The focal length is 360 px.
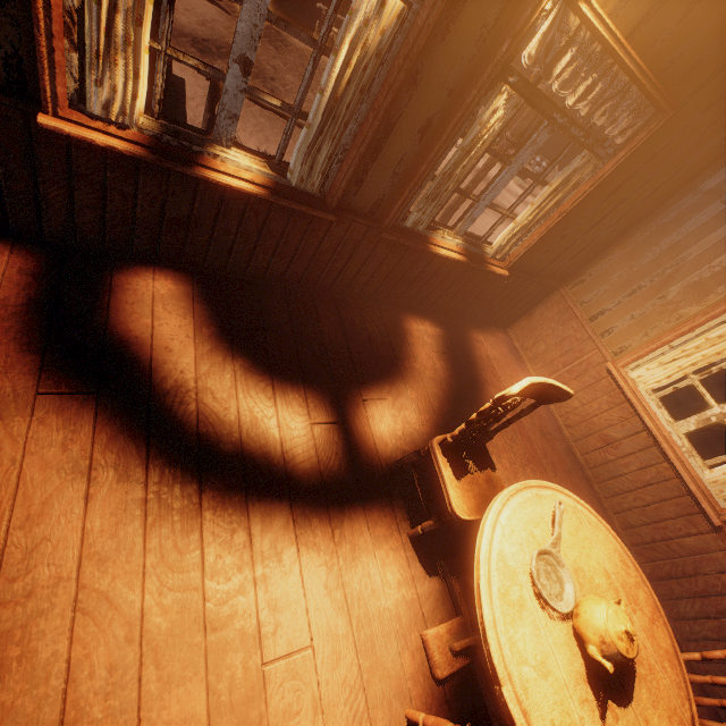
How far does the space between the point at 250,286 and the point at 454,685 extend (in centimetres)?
299

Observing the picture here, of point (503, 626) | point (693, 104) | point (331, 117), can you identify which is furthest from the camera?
point (693, 104)

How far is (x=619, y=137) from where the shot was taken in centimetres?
269

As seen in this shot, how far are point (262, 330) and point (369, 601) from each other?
6.34ft

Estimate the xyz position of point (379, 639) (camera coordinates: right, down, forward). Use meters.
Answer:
(0.09, 1.52, 2.00)

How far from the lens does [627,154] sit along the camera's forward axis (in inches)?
111

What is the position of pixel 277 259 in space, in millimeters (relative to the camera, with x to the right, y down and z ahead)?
(-679, -823, 2877)

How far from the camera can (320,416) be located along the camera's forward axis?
2.61 metres

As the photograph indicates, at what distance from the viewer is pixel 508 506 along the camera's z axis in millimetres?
1911

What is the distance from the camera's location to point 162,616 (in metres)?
1.61

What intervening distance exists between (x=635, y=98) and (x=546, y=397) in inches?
85.1

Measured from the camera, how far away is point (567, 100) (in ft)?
8.02

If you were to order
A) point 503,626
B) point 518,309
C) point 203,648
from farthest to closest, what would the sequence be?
point 518,309
point 203,648
point 503,626

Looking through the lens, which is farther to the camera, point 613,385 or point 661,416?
point 613,385

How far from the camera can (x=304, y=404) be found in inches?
102

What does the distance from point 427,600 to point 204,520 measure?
1440mm

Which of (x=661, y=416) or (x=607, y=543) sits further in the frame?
(x=661, y=416)

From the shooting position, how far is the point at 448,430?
322 cm

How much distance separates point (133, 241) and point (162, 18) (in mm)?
1260

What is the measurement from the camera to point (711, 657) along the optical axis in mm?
2016

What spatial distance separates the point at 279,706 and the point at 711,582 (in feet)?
11.9

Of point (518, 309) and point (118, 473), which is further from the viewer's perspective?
point (518, 309)

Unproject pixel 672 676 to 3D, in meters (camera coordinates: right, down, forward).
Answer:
(1.56, 1.59, 1.84)
